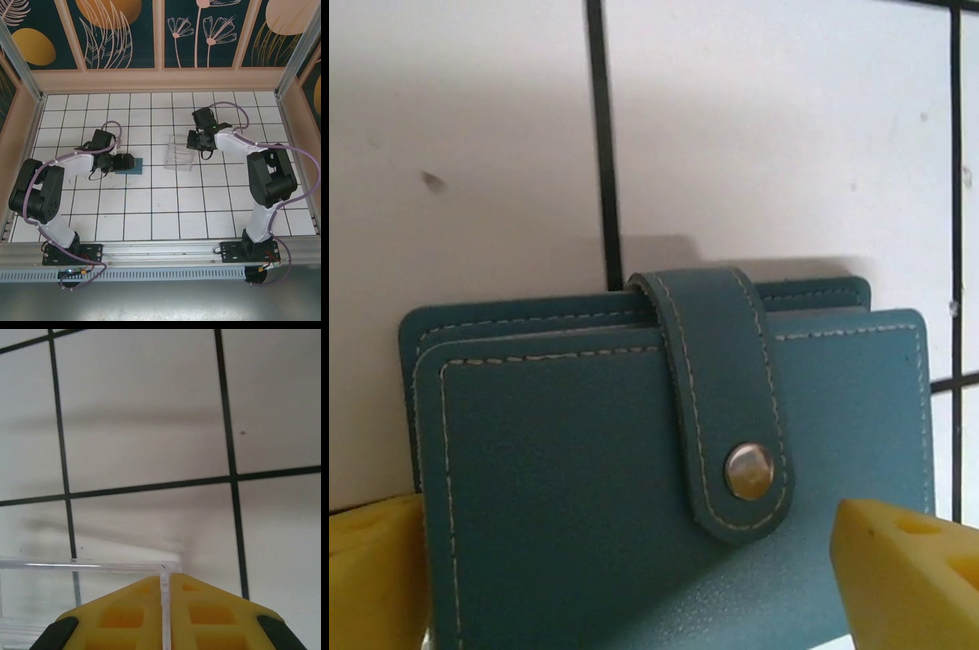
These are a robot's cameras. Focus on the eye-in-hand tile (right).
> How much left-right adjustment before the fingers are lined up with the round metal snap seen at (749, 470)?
1.7 cm right
